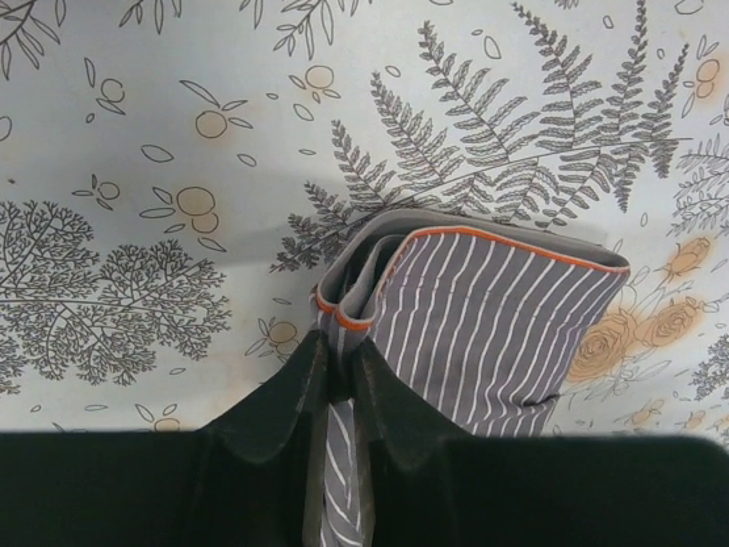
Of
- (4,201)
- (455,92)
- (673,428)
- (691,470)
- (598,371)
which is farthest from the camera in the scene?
(673,428)

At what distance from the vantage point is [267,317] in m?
0.18

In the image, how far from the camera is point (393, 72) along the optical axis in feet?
0.50

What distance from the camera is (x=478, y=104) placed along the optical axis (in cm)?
16.6

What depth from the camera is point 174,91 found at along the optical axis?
0.14m

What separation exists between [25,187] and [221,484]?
135mm

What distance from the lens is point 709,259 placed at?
0.783ft

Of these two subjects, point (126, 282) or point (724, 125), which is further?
point (724, 125)

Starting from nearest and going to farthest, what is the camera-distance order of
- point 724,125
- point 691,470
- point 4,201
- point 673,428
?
point 691,470 → point 4,201 → point 724,125 → point 673,428

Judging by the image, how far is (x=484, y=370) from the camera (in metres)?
0.22

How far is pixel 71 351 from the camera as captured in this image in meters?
0.17

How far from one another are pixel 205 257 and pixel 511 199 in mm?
110

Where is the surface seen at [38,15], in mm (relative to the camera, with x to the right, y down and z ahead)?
(-79, -62, 121)

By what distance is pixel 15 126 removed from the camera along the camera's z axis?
0.13 metres

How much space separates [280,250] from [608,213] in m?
0.13

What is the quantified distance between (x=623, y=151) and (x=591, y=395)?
0.436ft

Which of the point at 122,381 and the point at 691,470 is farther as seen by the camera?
the point at 122,381

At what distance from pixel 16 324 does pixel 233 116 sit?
0.316ft

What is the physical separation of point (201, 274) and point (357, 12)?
9.3cm

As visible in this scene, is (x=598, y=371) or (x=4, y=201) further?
(x=598, y=371)

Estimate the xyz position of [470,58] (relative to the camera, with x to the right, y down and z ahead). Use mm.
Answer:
(32, -65, 158)

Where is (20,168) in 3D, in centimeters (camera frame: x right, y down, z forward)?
(-9.4, -2.9, 13.6)

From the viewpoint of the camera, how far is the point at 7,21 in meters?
0.12
